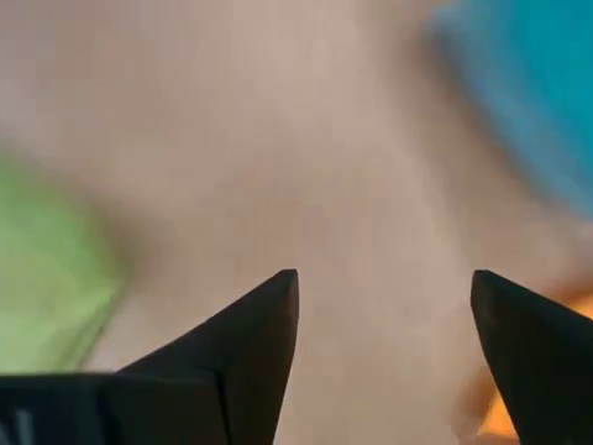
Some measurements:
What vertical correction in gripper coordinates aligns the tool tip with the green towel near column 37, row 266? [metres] Down: 0.052 meters.
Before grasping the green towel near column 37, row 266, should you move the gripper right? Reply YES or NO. NO.
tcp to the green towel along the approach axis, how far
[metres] About 0.117 meters.
